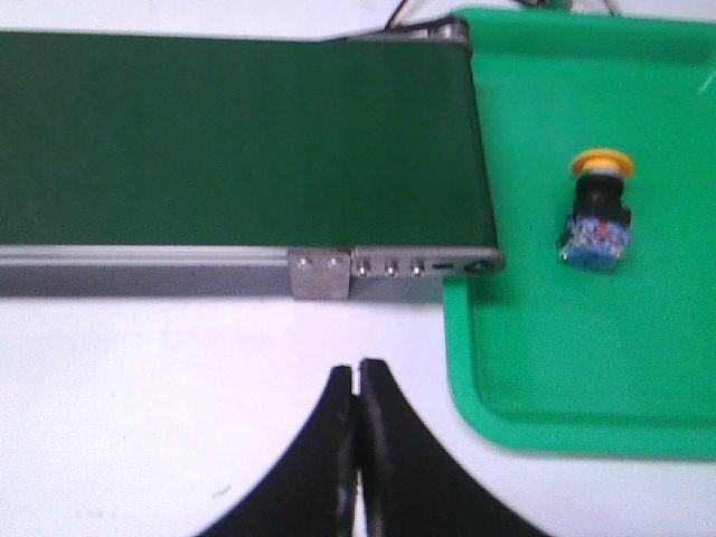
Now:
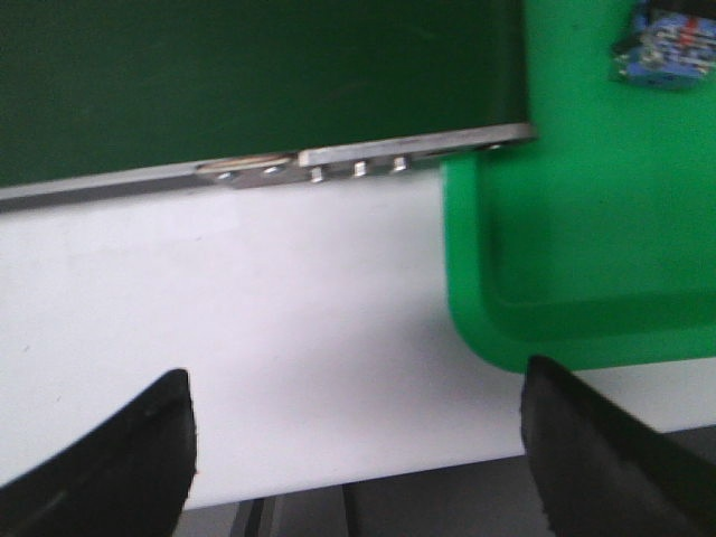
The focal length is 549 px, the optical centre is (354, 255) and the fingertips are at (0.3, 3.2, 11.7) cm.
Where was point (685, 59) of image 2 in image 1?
[601, 244]
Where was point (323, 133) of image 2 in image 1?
[369, 240]
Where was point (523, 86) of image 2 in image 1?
[494, 231]
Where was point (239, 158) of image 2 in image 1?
[314, 248]
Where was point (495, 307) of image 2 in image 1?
[484, 396]
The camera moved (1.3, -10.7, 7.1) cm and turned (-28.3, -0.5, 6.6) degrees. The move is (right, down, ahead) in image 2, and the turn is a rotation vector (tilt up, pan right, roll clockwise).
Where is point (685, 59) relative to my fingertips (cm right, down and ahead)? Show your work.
Same point in image 1: (601, 244)
Lens distortion: small
With the camera's turn undone = (601, 244) rotated by (28.3, 0.5, -6.6) degrees = (627, -92)
Shift in y = -92 − 59 = -151 px
Pixels from centre = -92 − 255 = -347 px
Depth = (focal length × move down − pixels from centre × move ahead) / shift = (549 × (-10.7) − (-347) × 7.1) / (-151) = (-5874.3 − (-2463.7)) / (-151) = -3410.6 / (-151) = 22.6 cm
Right of the camera = (x − centre x) × depth / focal length = (685 − 354) × 22.6 / 549 = 13.6 cm
Down from the camera = (y − centre y) × depth / focal length = (59 − 255) × 22.6 / 549 = -8.1 cm
Offset = (right, down, depth) − fingertips = (13.6, -8.1, 22.6) − (0.3, 3.2, 11.7) = (13.3, -11.3, 10.9) cm
Between the fingers? no
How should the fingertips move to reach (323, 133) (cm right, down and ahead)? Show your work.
Same point in image 1: (369, 240)
Lens distortion: small
With the camera's turn undone = (369, 240) rotated by (28.3, 0.5, -6.6) degrees = (357, -62)
Shift in y = -62 − 133 = -195 px
Pixels from centre = -62 − 255 = -317 px
Depth = (focal length × move down − pixels from centre × move ahead) / shift = (549 × (-10.7) − (-317) × 7.1) / (-195) = (-5874.3 − (-2250.7)) / (-195) = -3623.6 / (-195) = 18.6 cm
Right of the camera = (x − centre x) × depth / focal length = (323 − 354) × 18.6 / 549 = -1.1 cm
Down from the camera = (y − centre y) × depth / focal length = (133 − 255) × 18.6 / 549 = -4.1 cm
Offset = (right, down, depth) − fingertips = (-1.1, -4.1, 18.6) − (0.3, 3.2, 11.7) = (-1.4, -7.3, 6.9) cm
Between the fingers? no
